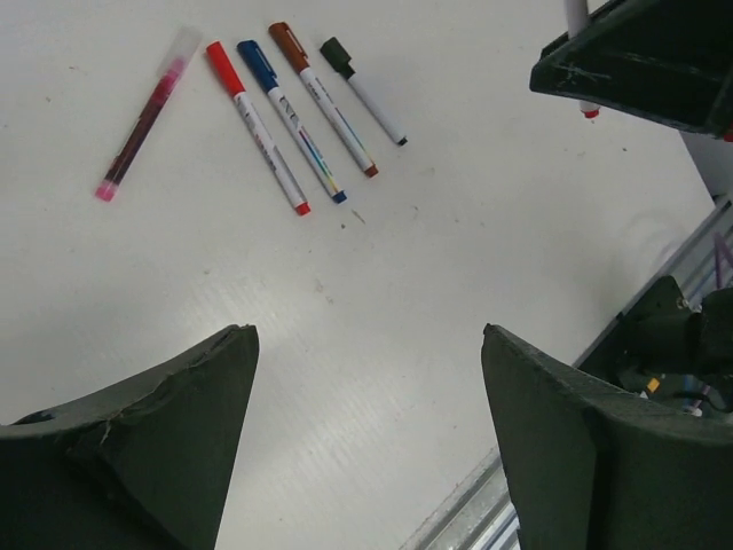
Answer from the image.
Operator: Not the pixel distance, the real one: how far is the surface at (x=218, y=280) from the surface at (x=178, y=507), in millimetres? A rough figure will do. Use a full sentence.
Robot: The surface at (x=218, y=280) and the surface at (x=178, y=507) are 233 millimetres apart.
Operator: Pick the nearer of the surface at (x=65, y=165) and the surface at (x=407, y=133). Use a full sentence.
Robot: For the surface at (x=65, y=165) versus the surface at (x=407, y=133), closer to the camera is the surface at (x=65, y=165).
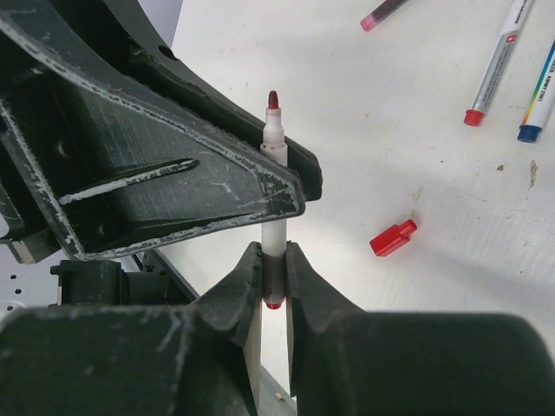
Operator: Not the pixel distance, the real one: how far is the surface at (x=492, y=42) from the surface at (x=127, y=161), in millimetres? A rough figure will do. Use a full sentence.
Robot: The surface at (x=492, y=42) and the surface at (x=127, y=161) are 229 millimetres apart.
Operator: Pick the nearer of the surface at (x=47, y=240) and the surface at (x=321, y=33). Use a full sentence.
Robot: For the surface at (x=47, y=240) versus the surface at (x=321, y=33), closer to the camera is the surface at (x=47, y=240).
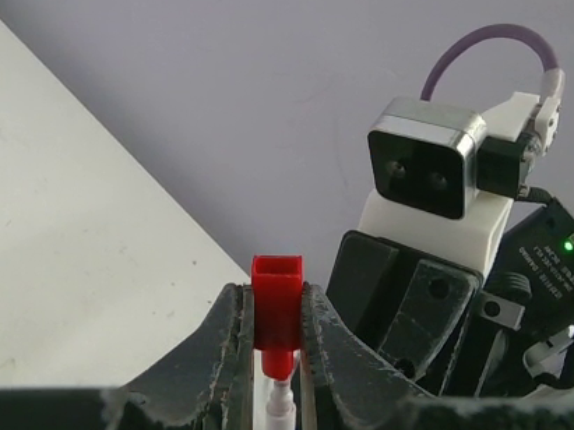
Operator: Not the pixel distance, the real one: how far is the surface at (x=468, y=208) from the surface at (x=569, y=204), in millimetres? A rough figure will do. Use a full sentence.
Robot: The surface at (x=468, y=208) and the surface at (x=569, y=204) are 561 millimetres apart.
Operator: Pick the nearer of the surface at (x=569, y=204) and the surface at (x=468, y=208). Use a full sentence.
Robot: For the surface at (x=569, y=204) versus the surface at (x=468, y=208), closer to the camera is the surface at (x=468, y=208).
